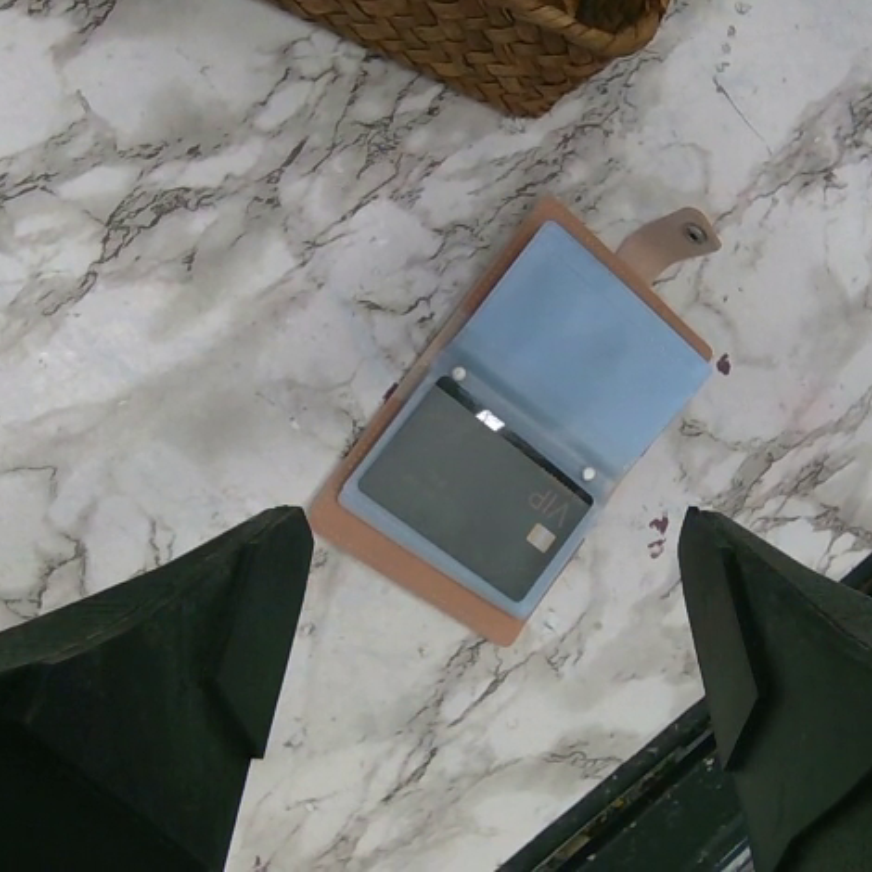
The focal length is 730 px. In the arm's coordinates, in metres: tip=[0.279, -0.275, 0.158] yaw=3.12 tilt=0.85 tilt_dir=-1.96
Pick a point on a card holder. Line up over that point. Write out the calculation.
Card holder: pixel (537, 353)
Spot straight below the gripper: (371, 452)
Offset right in the image ≈ 0.064 m
Offset up in the image ≈ 0.036 m
Image right, in the arm's axes = (cos(yaw), sin(yaw)) = (cos(3.12), sin(3.12)) = (-1.000, 0.022)
Image up, in the arm's axes = (-sin(yaw), cos(yaw)) = (-0.022, -1.000)
Move = offset right × image right + offset up × image up = 0.064 × (-1.000, 0.022) + 0.036 × (-0.022, -1.000) = (-0.065, -0.035) m
Target = tip + move = (0.279, -0.275) + (-0.065, -0.035) = (0.214, -0.310) m
Length of the move = √((-0.065)² + (-0.035)²) = 0.074 m
Lined up already (within 0.02 m)? 0.074 ≥ 0.02, so no
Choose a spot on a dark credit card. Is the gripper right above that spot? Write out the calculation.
Dark credit card: pixel (483, 507)
Spot straight below the gripper: (371, 452)
Offset right in the image ≈ 0.044 m
Offset up in the image ≈ -0.024 m
Image right, in the arm's axes = (cos(yaw), sin(yaw)) = (cos(3.12), sin(3.12)) = (-1.000, 0.022)
Image up, in the arm's axes = (-sin(yaw), cos(yaw)) = (-0.022, -1.000)
Move = offset right × image right + offset up × image up = 0.044 × (-1.000, 0.022) + (-0.024) × (-0.022, -1.000) = (-0.043, 0.025) m
Target = tip + move = (0.279, -0.275) + (-0.043, 0.025) = (0.236, -0.250) m
Length of the move = √((-0.043)² + 0.025²) = 0.050 m
Lined up (within 0.02 m)? 0.050 ≥ 0.02, so no
